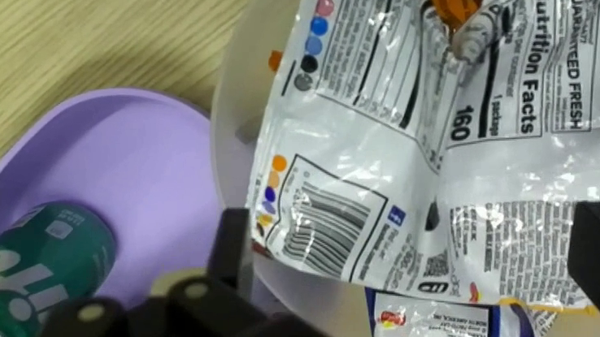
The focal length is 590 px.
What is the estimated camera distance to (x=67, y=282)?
0.934ft

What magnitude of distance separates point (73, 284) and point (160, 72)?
0.373 feet

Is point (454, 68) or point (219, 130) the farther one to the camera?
point (219, 130)

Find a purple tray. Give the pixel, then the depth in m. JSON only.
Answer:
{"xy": [123, 128], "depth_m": 0.315}

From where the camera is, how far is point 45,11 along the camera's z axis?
29.6cm

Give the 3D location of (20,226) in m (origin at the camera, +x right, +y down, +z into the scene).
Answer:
(-0.142, 0.029, 0.301)

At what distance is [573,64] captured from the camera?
17.5 cm

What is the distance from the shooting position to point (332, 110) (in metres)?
0.186

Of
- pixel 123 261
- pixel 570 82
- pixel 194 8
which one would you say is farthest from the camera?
pixel 123 261

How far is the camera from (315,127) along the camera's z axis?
0.188 meters

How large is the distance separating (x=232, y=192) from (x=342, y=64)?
85mm

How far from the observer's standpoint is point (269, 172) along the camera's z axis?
0.641 ft

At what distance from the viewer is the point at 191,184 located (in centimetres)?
32.6

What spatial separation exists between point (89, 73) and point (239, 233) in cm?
20.3

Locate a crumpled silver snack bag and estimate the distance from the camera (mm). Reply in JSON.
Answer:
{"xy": [400, 128], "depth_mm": 184}

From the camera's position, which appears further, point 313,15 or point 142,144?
point 142,144

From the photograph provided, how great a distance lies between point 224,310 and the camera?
4.09 inches

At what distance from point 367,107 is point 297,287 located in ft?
0.336

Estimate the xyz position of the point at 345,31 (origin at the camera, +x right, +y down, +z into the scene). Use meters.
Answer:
(0.014, -0.042, 0.180)
